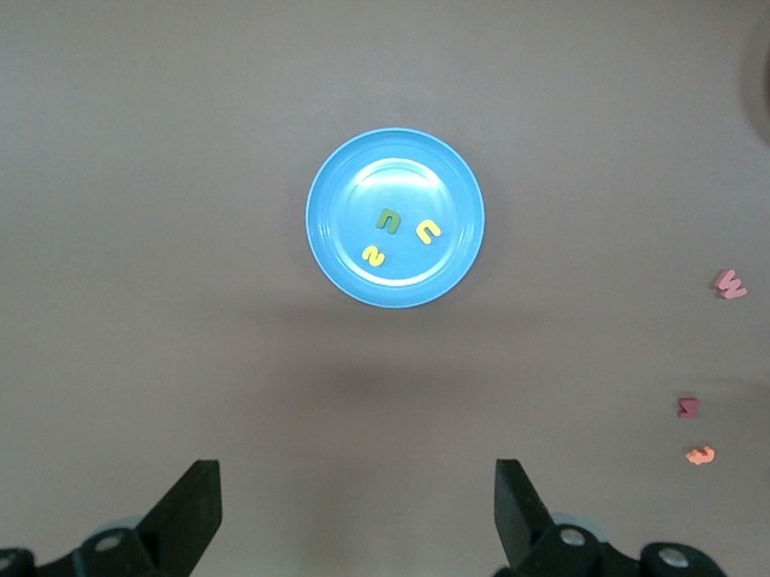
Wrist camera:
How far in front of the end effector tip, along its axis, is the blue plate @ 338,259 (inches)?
14.9
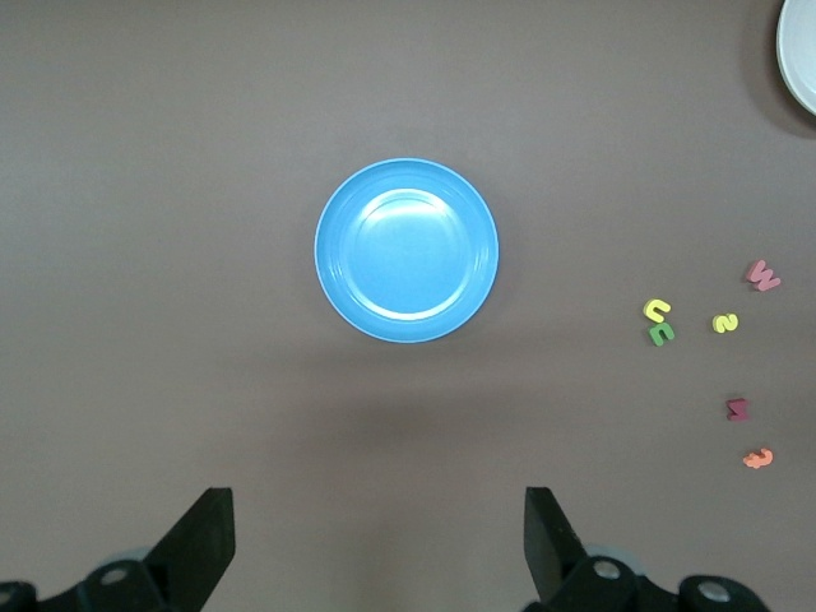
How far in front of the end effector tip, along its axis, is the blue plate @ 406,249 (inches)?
15.5
